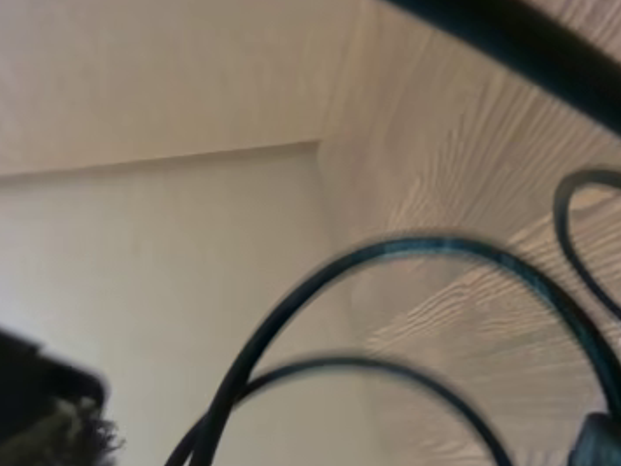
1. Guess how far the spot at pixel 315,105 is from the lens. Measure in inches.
Maybe 37.3 inches.
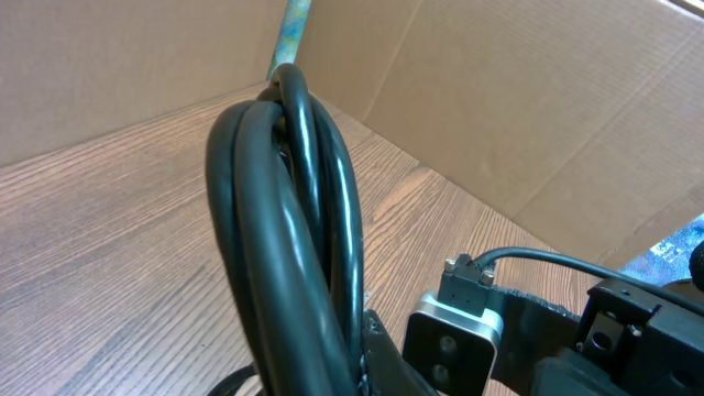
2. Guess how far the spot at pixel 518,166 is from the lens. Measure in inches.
Maybe 26.8 inches.
